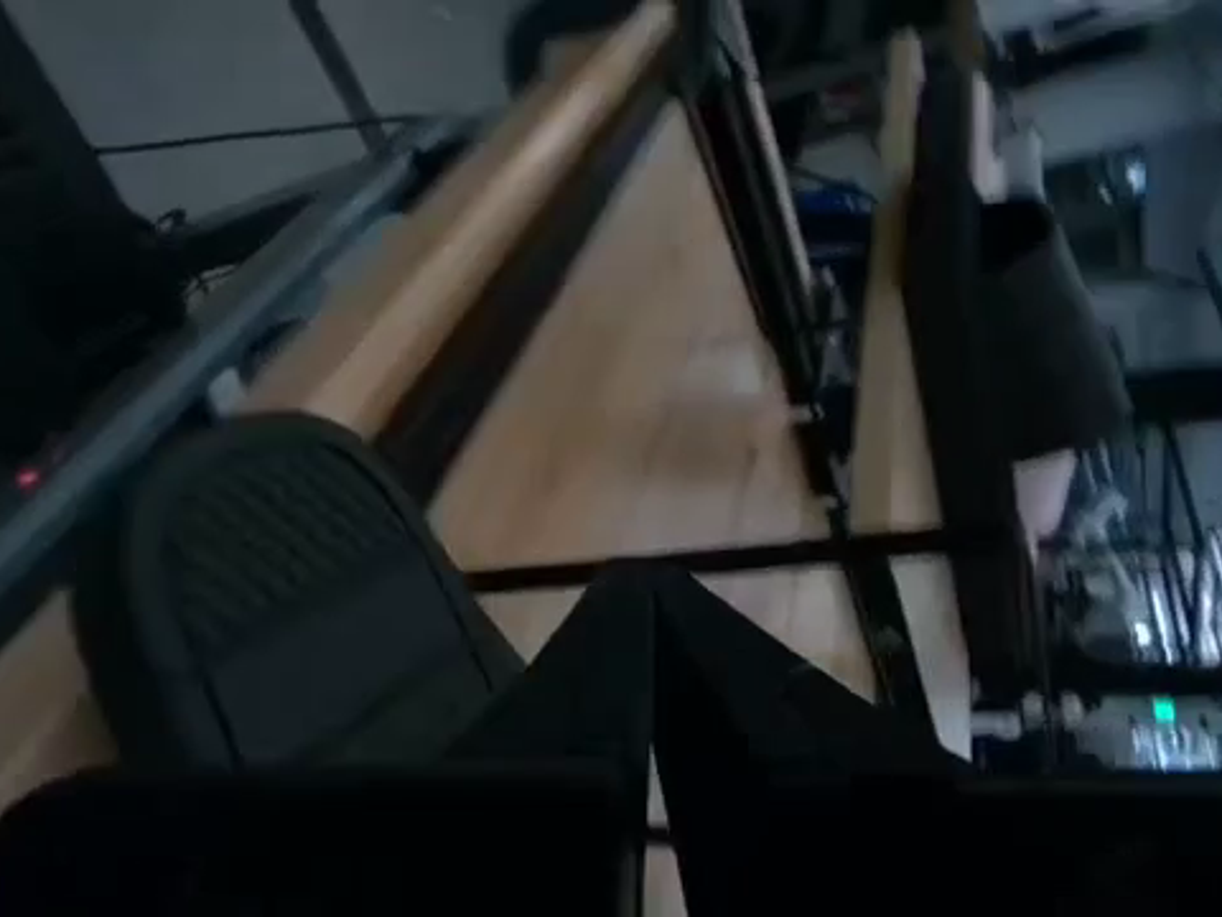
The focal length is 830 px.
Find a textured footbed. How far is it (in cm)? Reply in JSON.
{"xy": [291, 638], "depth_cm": 17.4}
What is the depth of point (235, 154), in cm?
123.4
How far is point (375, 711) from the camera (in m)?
0.184
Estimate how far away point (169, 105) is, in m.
1.154
